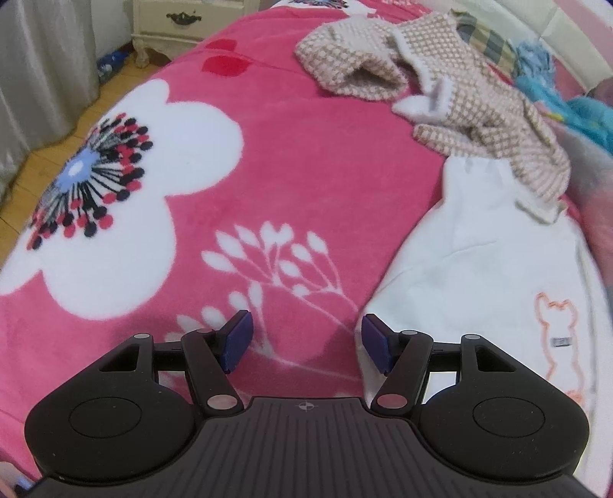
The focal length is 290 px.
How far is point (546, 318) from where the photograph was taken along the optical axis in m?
0.23

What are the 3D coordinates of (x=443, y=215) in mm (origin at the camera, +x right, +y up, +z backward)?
(116, 30, -227)

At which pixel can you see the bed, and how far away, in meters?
(267, 161), 0.208 meters

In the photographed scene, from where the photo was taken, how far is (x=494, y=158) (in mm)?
301

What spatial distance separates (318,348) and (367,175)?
147 millimetres

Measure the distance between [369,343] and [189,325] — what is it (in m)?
0.10

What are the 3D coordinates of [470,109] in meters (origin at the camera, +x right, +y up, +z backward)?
(0.194, 0.170, -0.273)

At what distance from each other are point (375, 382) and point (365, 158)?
0.18 meters

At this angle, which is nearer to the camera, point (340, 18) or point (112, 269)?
point (112, 269)

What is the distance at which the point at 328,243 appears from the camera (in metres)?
0.20

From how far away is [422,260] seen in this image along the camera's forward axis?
0.20 m

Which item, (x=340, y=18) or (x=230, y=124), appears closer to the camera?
(x=230, y=124)

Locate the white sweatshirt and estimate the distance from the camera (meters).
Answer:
(478, 261), 0.225 meters

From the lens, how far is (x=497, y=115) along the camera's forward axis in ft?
0.92

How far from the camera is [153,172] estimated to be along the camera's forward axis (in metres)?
0.18

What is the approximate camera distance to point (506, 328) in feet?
0.68

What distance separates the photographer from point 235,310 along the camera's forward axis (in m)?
0.16

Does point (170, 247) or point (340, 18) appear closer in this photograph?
point (170, 247)

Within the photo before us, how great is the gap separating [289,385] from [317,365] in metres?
0.02
